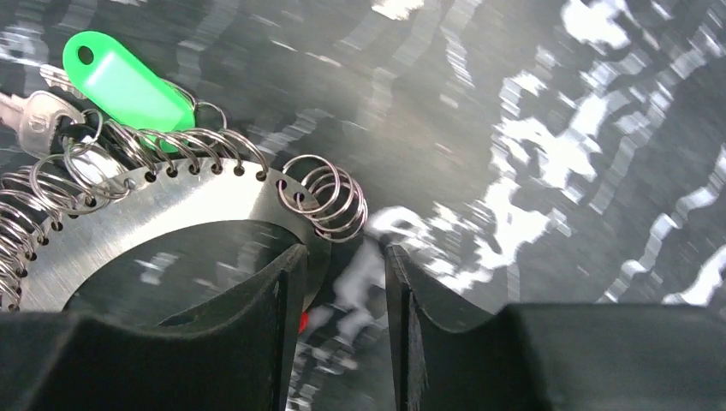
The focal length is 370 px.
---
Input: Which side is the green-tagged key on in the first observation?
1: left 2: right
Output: 1
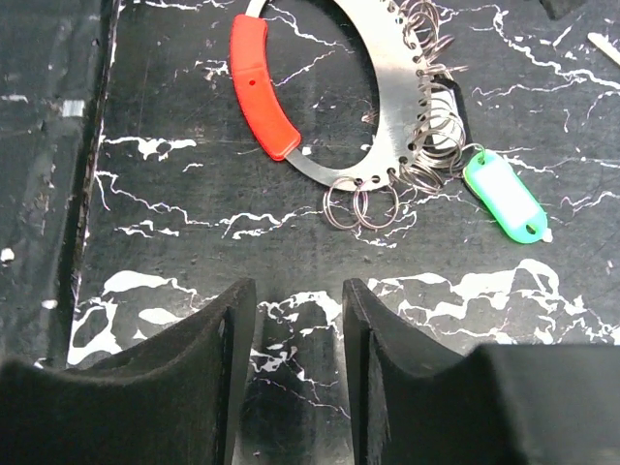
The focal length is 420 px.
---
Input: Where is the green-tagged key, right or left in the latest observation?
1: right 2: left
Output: 1
